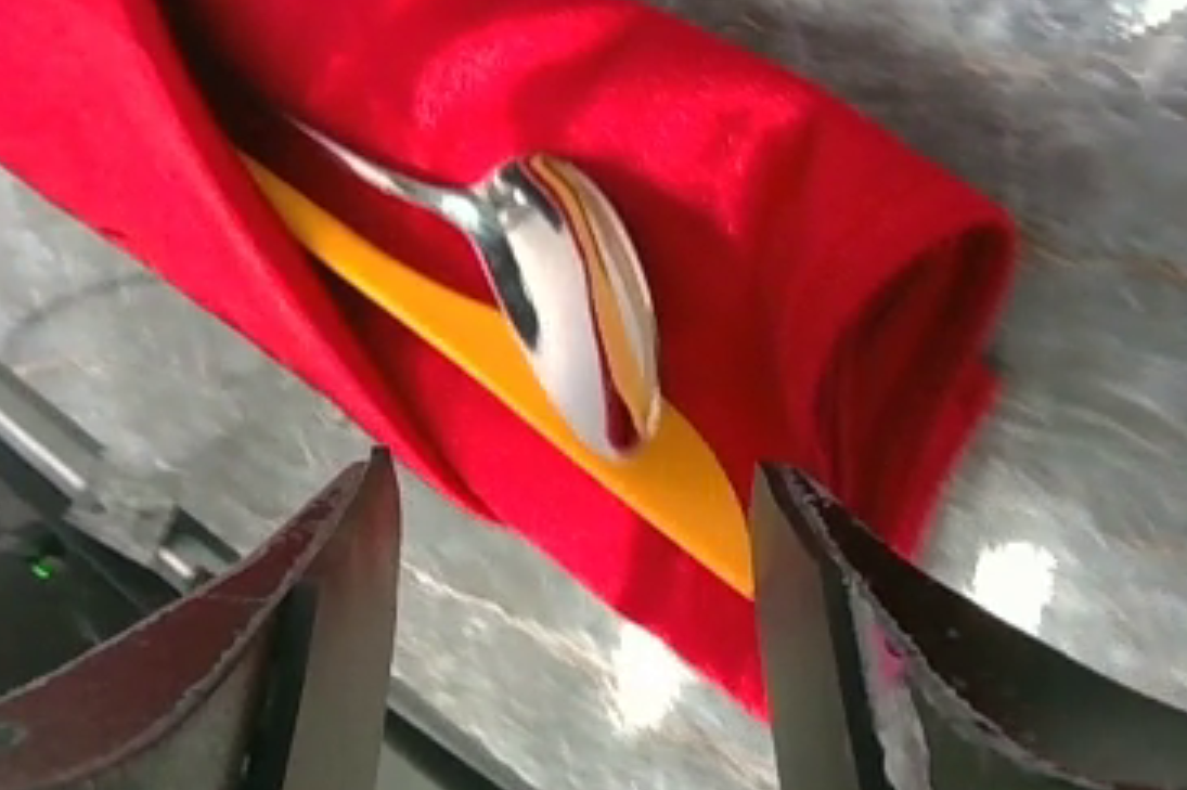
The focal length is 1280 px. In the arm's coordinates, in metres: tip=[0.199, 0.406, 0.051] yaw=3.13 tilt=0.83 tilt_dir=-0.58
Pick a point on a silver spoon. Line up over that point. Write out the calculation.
Silver spoon: at (551, 245)
Going straight down, the gripper lands at: (691, 422)
Offset right in the image ≈ -0.021 m
Offset up in the image ≈ 0.019 m
Image right, in the arm's axes = (cos(yaw), sin(yaw)) = (cos(3.13), sin(3.13)) = (-1.000, 0.012)
Image up, in the arm's axes = (-sin(yaw), cos(yaw)) = (-0.012, -1.000)
Move = offset right × image right + offset up × image up = -0.021 × (-1.000, 0.012) + 0.019 × (-0.012, -1.000) = (0.021, -0.019) m
Goal = tip + move = (0.199, 0.406) + (0.021, -0.019) = (0.220, 0.387) m
Length of the move = √(0.021² + (-0.019)²) = 0.028 m
Already lined up (within 0.02 m)? 0.028 ≥ 0.02, so no
